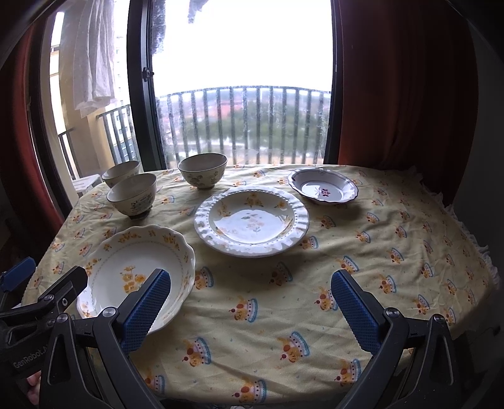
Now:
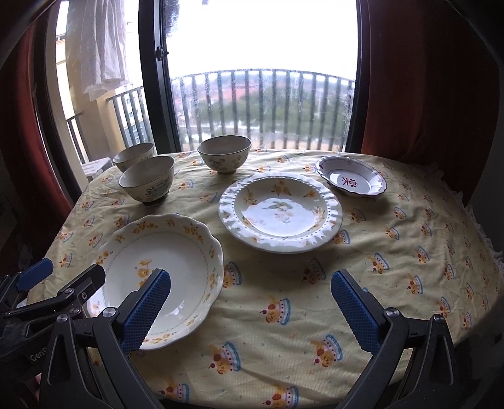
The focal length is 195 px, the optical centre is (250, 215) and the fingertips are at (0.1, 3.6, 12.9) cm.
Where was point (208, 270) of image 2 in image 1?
[183, 273]
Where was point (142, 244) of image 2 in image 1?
[127, 252]
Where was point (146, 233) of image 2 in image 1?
[130, 242]
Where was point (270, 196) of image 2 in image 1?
[243, 208]
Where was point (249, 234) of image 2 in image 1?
[219, 242]
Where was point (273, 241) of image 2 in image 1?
[241, 247]
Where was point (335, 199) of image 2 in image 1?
[303, 208]
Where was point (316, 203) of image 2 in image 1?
[284, 212]
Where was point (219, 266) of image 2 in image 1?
[191, 269]
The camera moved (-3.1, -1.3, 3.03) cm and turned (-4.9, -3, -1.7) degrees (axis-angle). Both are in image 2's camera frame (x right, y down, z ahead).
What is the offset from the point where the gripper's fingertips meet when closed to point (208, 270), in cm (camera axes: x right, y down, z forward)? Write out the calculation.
Same point in image 1: (183, 273)
Lens distortion: too large to triangulate
Depth by eye ≈ 24.5 cm
Right of the camera ≈ -5.6 cm
Down from the camera ≈ 7.2 cm
From the fingertips = (right, down, depth) - fingertips = (-5.6, 7.2, 24.5) - (0.1, 3.6, 12.9) = (-5.7, 3.6, 11.6) cm
If I closed now, would that point be between the fingertips? no
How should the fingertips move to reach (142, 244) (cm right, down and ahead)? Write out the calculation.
Same point in image 1: (127, 252)
Lens distortion: too large to triangulate
Depth by eye ≈ 28.5 cm
Right of the camera ≈ -17.9 cm
Down from the camera ≈ 4.7 cm
From the fingertips = (right, down, depth) - fingertips = (-17.9, 4.7, 28.5) - (0.1, 3.6, 12.9) = (-18.0, 1.1, 15.6) cm
If I closed now, would that point be between the fingertips? no
